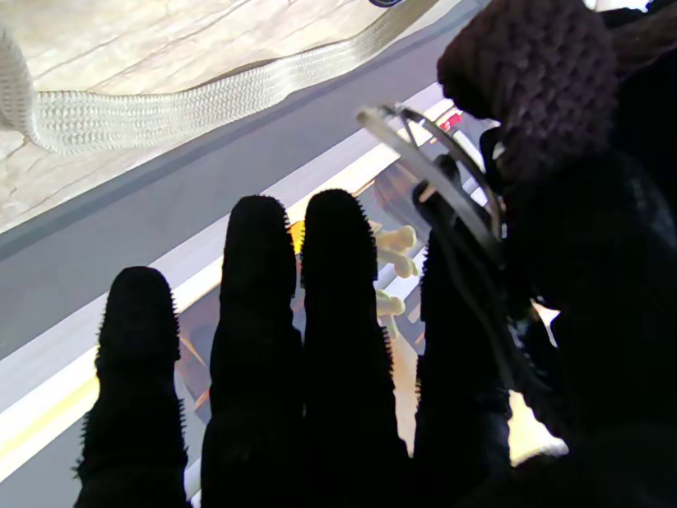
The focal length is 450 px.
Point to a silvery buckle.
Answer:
(431, 174)

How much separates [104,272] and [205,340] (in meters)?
0.10

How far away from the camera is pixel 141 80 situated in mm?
282

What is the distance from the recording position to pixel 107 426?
98 millimetres

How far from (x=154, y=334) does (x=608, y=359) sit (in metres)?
0.09

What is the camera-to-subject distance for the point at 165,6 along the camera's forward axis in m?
0.23

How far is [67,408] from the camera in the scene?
0.33m

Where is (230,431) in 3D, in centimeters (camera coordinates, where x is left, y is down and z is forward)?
(2.2, 3.6, 9.0)

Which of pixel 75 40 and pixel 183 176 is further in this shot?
pixel 183 176

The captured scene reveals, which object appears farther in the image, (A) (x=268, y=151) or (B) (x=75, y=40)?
(A) (x=268, y=151)

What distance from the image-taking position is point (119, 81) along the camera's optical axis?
0.863ft

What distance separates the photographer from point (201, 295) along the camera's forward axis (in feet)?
1.37

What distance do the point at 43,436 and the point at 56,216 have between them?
0.18 meters

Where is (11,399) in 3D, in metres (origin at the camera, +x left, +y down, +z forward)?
(0.238, 0.106, 0.317)

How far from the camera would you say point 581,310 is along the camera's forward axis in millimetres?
68

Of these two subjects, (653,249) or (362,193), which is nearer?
(653,249)

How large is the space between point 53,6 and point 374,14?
402mm

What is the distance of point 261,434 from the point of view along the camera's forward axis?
0.291 ft
